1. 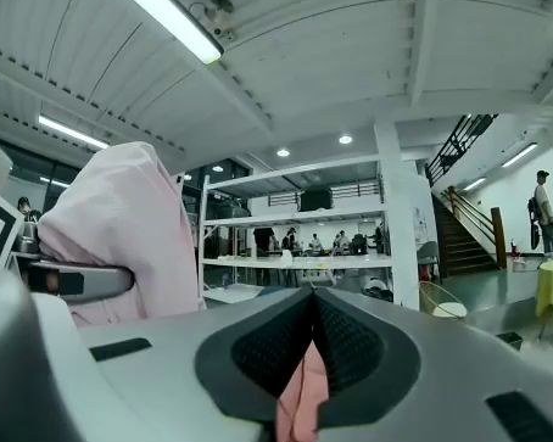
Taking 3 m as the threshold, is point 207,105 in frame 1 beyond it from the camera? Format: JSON {"answer": false}
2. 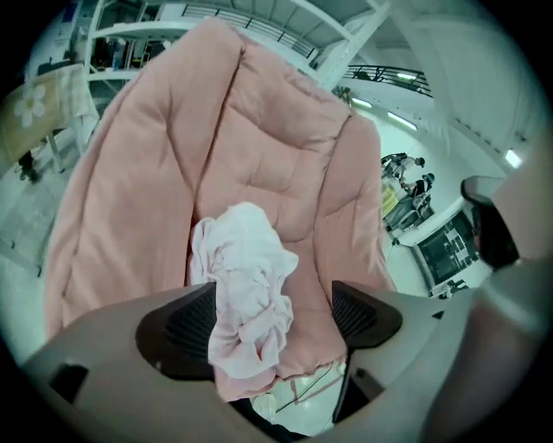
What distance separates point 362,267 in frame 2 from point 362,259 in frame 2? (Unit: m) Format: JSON {"answer_m": 0.02}
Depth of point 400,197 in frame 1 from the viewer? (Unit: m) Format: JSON {"answer_m": 1.49}
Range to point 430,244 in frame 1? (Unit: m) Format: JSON {"answer_m": 2.29}
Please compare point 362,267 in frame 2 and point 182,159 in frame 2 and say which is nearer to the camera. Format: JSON {"answer": "point 182,159 in frame 2"}
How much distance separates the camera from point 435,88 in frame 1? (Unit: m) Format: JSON {"answer_m": 1.27}
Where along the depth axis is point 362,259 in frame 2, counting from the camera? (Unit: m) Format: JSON {"answer_m": 0.29}
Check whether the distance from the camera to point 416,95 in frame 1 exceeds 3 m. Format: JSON {"answer": false}
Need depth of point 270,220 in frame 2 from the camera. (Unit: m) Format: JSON {"answer_m": 0.37}
